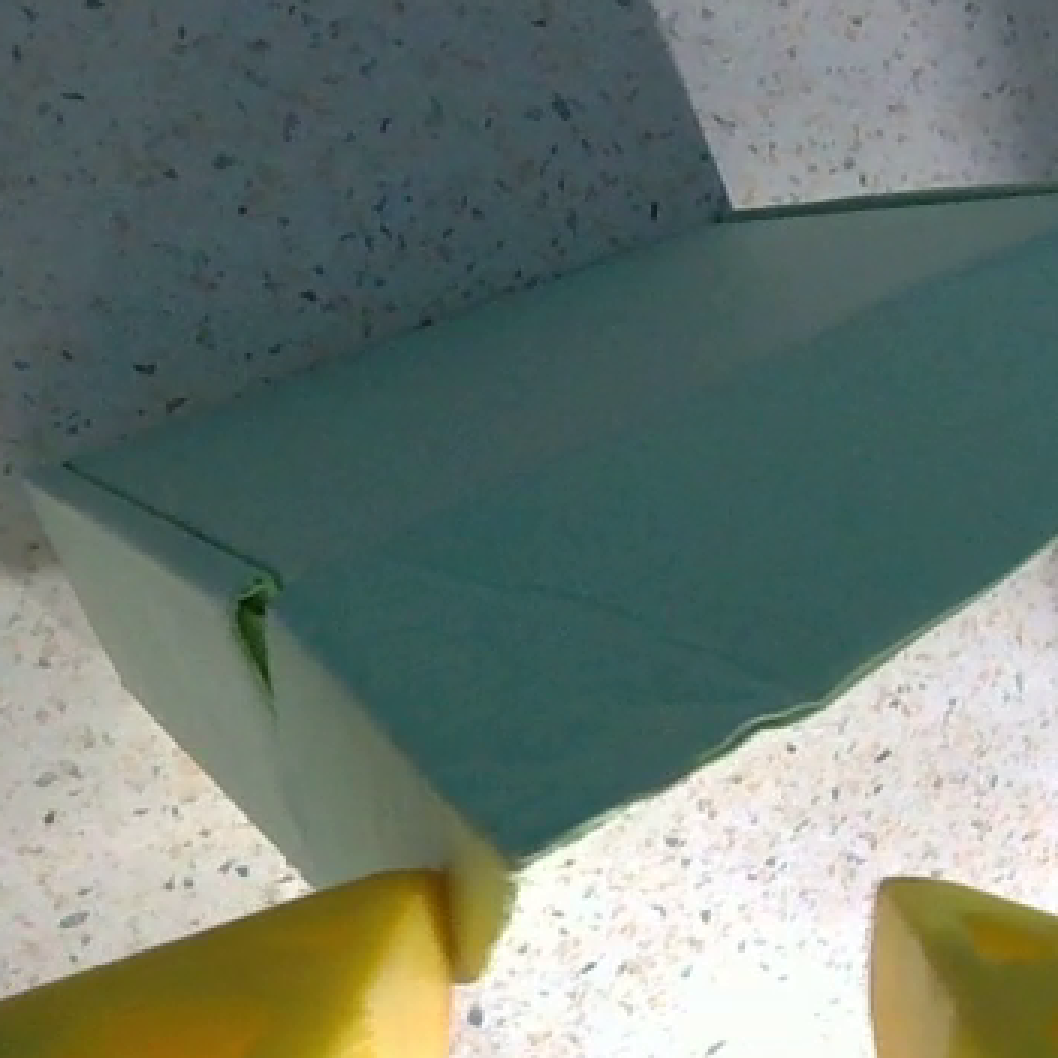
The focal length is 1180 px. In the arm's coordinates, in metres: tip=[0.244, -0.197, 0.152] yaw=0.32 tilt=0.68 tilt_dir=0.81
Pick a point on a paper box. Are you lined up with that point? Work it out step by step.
Paper box: pixel (471, 580)
Going straight down, the gripper lands at: (196, 586)
Offset right in the picture ≈ -0.003 m
Offset up in the picture ≈ 0.025 m
Picture right, in the arm's axes = (cos(yaw), sin(yaw)) = (cos(0.32), sin(0.32)) = (0.949, 0.315)
Picture up, in the arm's axes = (-sin(yaw), cos(yaw)) = (-0.315, 0.949)
Move = offset right × picture right + offset up × picture up = -0.003 × (0.949, 0.315) + 0.025 × (-0.315, 0.949) = (-0.011, 0.023) m
New position = tip + move = (0.244, -0.197) + (-0.011, 0.023) = (0.233, -0.174) m
Length of the move = √((-0.011)² + 0.023²) = 0.025 m
Lined up (within 0.02 m)? 0.025 ≥ 0.02, so no
